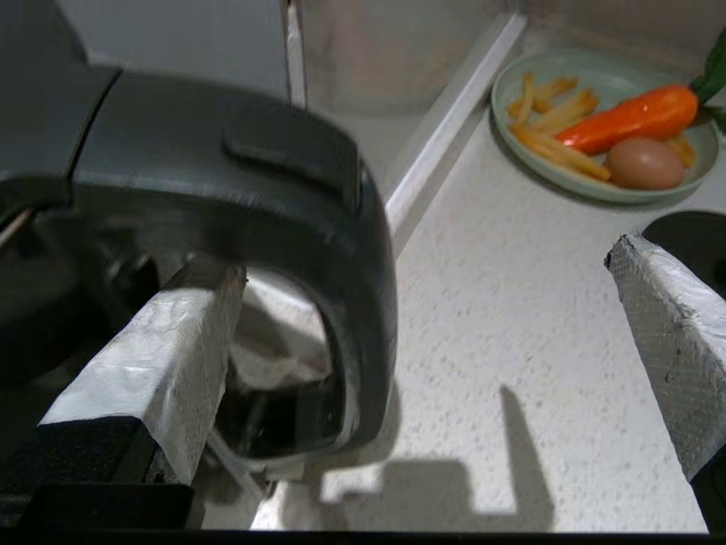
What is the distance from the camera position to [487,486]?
0.255m

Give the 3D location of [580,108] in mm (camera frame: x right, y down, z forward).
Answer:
(197, -149, 436)

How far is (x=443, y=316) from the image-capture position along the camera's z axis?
31.5 cm

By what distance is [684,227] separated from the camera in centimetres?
35.2

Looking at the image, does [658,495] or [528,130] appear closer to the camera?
[658,495]

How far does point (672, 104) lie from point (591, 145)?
0.079m

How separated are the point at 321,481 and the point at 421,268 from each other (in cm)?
15.1

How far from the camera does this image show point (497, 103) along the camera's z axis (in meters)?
0.420

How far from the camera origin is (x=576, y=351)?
299 millimetres

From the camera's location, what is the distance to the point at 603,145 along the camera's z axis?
0.403 metres

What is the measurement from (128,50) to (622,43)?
1.481ft

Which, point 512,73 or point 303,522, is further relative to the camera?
point 512,73

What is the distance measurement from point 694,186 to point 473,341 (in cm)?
22.4

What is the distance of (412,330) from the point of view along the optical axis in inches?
12.22

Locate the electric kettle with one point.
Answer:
(151, 227)

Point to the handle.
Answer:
(354, 303)

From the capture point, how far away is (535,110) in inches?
17.66

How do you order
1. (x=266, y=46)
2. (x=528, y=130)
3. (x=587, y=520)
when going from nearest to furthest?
(x=266, y=46) → (x=587, y=520) → (x=528, y=130)

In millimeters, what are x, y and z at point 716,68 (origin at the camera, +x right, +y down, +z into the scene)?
(301, -174, 402)
